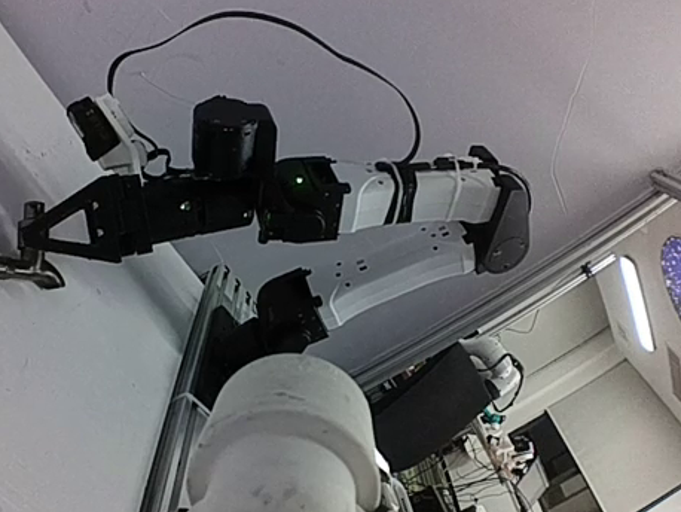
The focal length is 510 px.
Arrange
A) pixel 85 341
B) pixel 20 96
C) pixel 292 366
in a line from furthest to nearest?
pixel 20 96 > pixel 85 341 > pixel 292 366

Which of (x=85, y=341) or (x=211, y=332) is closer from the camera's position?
(x=85, y=341)

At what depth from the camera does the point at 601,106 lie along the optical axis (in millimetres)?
722

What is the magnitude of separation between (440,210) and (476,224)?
61 millimetres

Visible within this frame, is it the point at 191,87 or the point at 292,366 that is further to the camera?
the point at 191,87

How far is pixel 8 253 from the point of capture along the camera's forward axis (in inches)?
14.90

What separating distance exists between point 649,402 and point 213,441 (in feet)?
18.804

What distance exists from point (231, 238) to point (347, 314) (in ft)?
0.871

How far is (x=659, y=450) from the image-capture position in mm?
4110

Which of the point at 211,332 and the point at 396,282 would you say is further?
the point at 211,332

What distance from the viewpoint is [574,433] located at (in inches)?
189.81

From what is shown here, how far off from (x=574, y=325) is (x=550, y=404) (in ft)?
3.045

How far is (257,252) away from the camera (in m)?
0.770

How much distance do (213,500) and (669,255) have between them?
3.695 metres

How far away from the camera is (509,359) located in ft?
6.891

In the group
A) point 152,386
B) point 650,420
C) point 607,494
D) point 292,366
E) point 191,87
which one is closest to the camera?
point 292,366

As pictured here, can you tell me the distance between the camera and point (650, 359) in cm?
428.5

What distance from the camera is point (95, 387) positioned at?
400 millimetres

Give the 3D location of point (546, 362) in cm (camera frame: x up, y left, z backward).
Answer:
(-112.9, -226.8, -516.2)

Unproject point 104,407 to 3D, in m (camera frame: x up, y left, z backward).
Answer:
(-0.132, 0.205, -0.396)

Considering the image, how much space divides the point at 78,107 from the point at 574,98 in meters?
0.689

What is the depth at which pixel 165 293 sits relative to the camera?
61.7 cm

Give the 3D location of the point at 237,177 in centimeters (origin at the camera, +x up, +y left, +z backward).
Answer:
(6.8, 8.8, -42.7)
